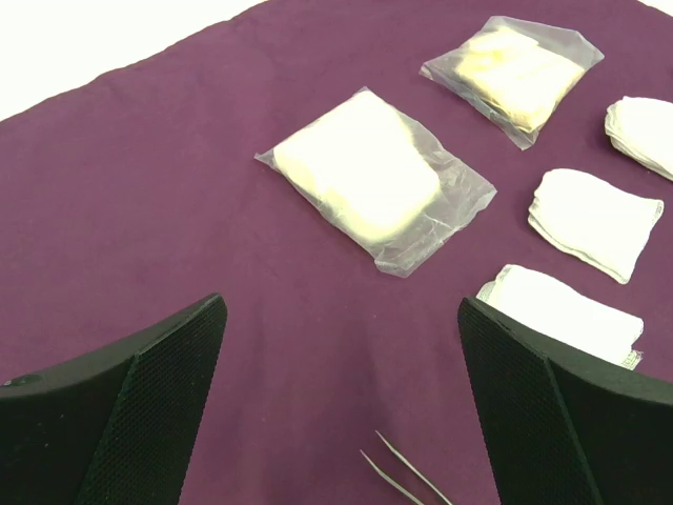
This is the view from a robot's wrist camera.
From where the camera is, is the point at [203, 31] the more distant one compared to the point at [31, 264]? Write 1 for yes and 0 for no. 1
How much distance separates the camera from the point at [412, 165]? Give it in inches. 9.7 inches
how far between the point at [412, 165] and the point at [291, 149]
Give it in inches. 2.9 inches
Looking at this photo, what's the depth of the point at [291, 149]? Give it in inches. 10.0 inches
